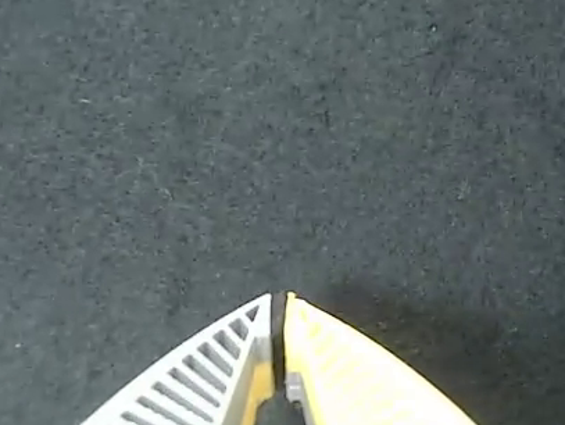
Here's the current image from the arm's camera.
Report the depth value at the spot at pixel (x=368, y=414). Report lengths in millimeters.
91 millimeters.
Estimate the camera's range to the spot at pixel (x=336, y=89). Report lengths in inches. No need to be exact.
6 inches.
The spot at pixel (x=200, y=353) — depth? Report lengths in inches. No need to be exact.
4 inches.
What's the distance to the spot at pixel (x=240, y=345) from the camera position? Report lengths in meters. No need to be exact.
0.11 meters.
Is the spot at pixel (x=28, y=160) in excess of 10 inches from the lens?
Nope.
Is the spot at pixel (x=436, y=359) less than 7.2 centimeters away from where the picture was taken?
Nope.
